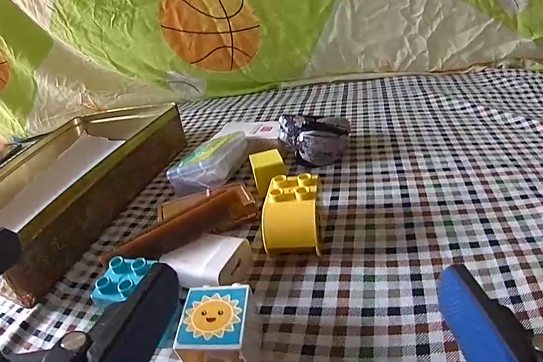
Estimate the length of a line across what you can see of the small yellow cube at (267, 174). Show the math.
True span ≈ 2.8 cm
Edge pixels: (253, 178), (287, 169)
Span in the image = √((287 − 253)² + (178 − 169)²) = 35 px
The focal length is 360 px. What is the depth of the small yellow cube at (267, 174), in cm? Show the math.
Depth = focal length × true span / span in the image = 360 × 2.8 / 35 = 28.8 cm
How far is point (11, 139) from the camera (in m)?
0.576
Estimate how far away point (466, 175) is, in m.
0.276
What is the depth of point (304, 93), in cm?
53.6
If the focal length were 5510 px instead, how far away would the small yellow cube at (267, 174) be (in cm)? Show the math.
Depth = focal length × true span / span in the image = 5510 × 2.8 / 35 = 440.8 cm
